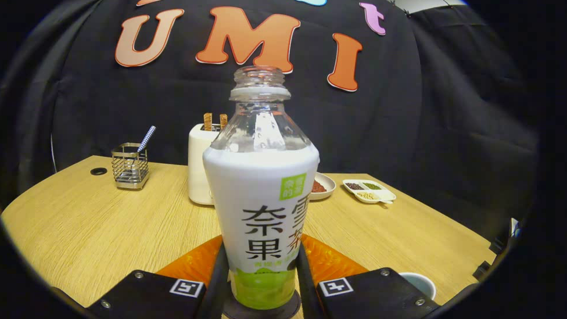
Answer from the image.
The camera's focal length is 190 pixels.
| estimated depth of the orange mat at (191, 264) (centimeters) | 8.8 |
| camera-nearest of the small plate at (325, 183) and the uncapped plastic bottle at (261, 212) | uncapped plastic bottle |
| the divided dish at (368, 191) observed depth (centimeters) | 49.3 |
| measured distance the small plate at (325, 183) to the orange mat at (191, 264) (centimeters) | 46.0 |
